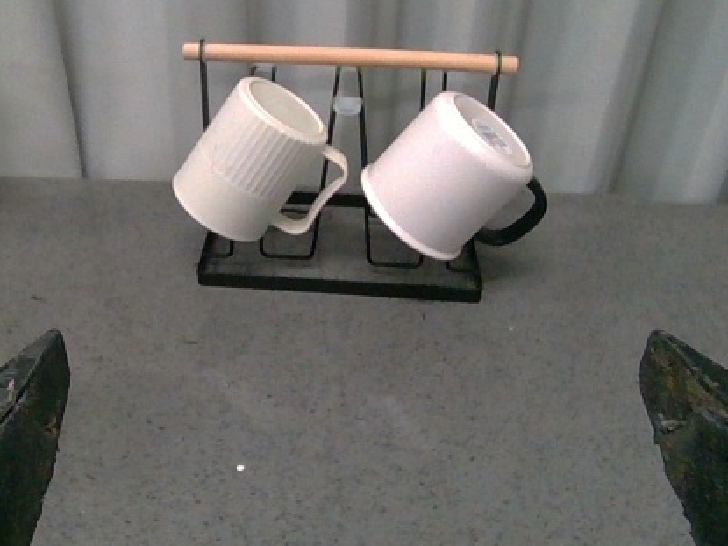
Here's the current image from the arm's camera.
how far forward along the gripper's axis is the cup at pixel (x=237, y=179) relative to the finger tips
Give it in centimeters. Measured along the approach axis, the fingertips are short of the cup at pixel (x=237, y=179) by 35.1 cm.
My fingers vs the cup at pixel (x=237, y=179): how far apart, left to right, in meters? The left-right offset of the cup at pixel (x=237, y=179) with respect to the end effector is 0.041 m left.
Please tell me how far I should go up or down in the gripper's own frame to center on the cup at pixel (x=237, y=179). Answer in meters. For the arm to point straight at the cup at pixel (x=237, y=179), its up/down shift in the gripper's own frame is 0.167 m down.
